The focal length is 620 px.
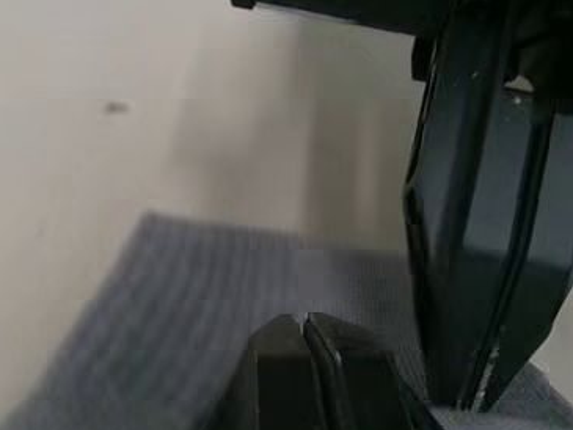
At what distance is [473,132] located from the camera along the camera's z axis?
0.109 meters

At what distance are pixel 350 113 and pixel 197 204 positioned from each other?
6.1cm

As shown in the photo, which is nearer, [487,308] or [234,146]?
[487,308]

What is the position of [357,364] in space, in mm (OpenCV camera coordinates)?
(8, 17, 72)

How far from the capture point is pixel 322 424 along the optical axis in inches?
2.54

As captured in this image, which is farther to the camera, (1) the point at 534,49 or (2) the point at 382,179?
(2) the point at 382,179

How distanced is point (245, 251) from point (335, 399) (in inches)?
3.33

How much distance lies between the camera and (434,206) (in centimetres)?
10.6

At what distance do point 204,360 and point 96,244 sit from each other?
0.051 meters

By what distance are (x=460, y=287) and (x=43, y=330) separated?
0.304 feet

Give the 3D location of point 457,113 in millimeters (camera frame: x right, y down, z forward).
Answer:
(29, -17, 111)

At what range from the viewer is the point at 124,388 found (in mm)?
115

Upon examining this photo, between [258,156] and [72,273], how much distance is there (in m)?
0.063

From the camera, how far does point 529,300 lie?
0.324 feet

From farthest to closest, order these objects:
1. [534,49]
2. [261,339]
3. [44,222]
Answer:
[44,222] → [534,49] → [261,339]

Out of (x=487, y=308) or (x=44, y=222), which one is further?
(x=44, y=222)

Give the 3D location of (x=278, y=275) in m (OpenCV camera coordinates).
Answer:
(-0.002, 0.014, 0.145)

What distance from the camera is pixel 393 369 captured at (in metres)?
0.073

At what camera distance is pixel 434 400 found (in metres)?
0.103

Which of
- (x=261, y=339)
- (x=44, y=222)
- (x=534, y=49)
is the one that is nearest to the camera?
(x=261, y=339)

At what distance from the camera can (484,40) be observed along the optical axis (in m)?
0.114

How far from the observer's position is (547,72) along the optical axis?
114 mm

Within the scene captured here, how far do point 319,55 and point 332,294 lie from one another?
0.327ft
